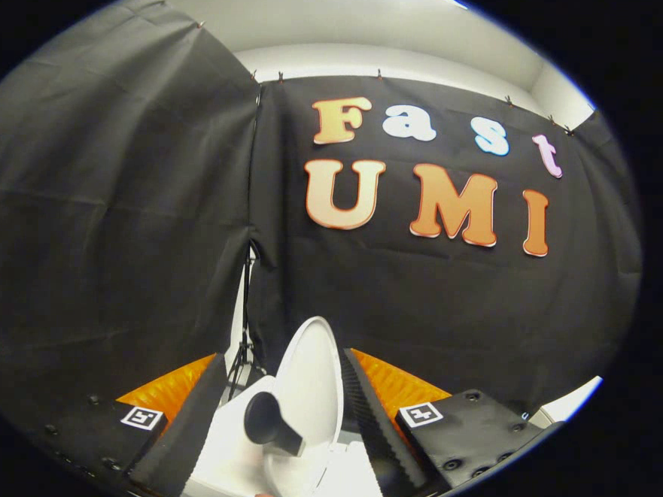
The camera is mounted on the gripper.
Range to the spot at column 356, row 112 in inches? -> 41.9
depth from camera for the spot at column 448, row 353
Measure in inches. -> 38.3
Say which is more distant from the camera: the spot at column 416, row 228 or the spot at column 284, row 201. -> spot at column 284, row 201
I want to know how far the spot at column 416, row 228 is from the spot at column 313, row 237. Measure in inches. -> 19.3
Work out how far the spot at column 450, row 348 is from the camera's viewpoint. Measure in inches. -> 38.3
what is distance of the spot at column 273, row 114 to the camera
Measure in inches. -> 44.4
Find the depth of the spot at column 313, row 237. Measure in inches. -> 46.2
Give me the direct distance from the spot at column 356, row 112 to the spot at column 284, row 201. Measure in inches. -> 26.6
